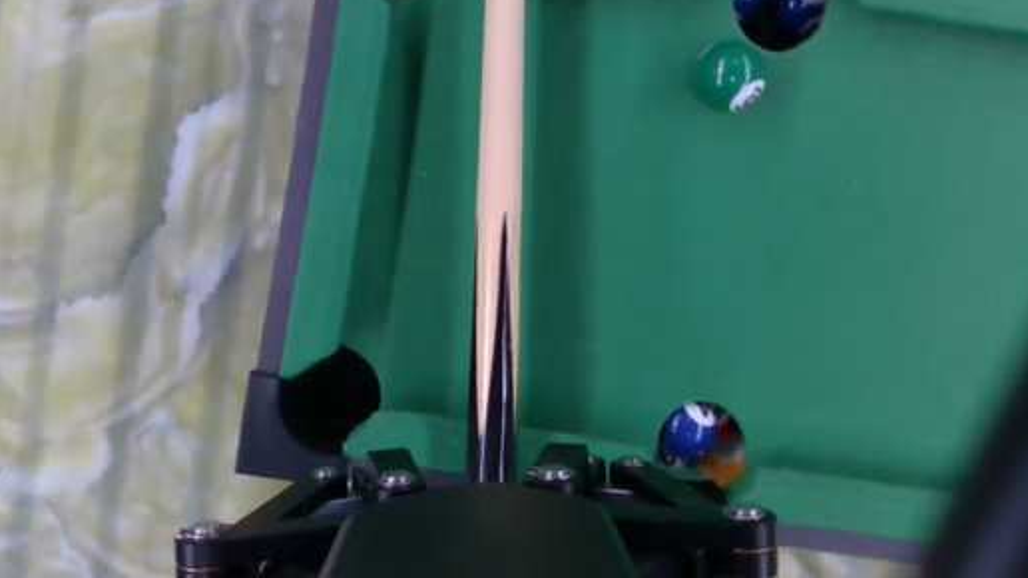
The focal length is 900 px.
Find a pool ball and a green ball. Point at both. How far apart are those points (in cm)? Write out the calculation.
Pool ball: pixel (688, 431), depth ~ 35.8 cm
Green ball: pixel (728, 70), depth ~ 32.7 cm
Difference in the image plane ~ 13.8 cm
Depth difference = 35.8 - 32.7 = 3.1 cm
Straight-line distance = sqrt(difference in the image plane**2 + depth difference**2) = sqrt(13.8**2 + 3.1**2) = 14.1 cm
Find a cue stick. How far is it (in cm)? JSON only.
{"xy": [499, 230], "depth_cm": 32.0}
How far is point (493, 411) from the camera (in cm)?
32.2
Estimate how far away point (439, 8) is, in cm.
34.7
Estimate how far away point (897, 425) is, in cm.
35.5
